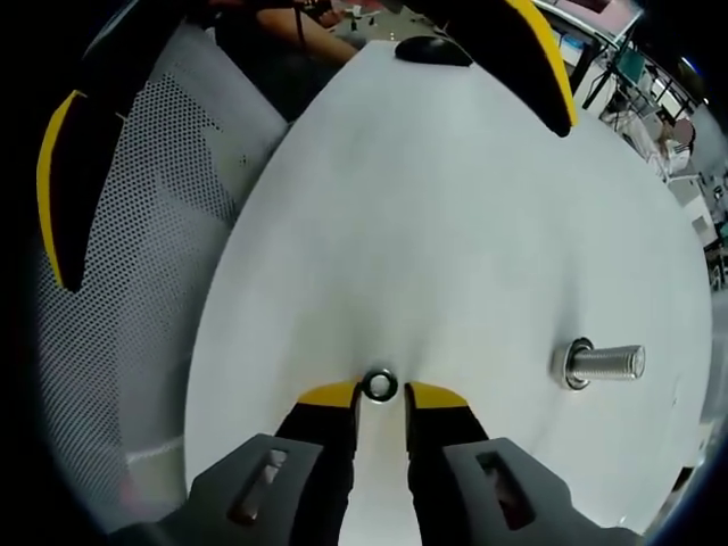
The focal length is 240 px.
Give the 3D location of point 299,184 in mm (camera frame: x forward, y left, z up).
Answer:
(159, 53, 67)

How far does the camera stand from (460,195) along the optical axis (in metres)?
0.15

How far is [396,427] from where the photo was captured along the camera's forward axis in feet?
0.38

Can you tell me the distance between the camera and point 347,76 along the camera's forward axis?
0.675 feet

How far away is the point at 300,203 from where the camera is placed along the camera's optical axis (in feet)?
0.51

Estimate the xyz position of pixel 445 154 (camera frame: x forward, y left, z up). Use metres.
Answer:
(0.165, -0.056, 0.097)

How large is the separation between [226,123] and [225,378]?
7.40 inches

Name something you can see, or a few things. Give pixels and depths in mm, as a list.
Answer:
- washer (381,386): 121 mm

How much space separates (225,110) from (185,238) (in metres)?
0.11

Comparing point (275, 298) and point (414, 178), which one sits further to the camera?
point (414, 178)

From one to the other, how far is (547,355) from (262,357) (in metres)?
0.18

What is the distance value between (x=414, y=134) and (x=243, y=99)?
0.484 feet

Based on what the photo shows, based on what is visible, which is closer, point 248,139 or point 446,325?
point 446,325

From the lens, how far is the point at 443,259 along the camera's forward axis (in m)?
0.14

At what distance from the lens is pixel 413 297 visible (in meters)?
0.14

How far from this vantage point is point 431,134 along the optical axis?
172 mm

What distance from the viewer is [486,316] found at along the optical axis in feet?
0.43

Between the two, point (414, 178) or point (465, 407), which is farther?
point (414, 178)
